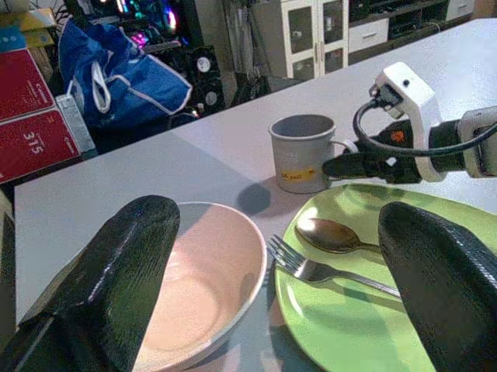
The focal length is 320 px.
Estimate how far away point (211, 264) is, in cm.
28.5
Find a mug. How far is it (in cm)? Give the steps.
Position in the image: (304, 149)
Edge pixels: (274, 158), (355, 146)
Apparent size = sqrt((355 - 274)^2 + (158 - 146)^2) = 82 px
True size ≈ 9.7 cm
Depth = focal length * true size / apparent size = 320 * 9.7 / 82 = 37.9 cm
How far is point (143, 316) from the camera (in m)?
0.078
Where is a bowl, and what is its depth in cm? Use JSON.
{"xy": [214, 271], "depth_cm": 28.1}
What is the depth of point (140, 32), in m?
1.129
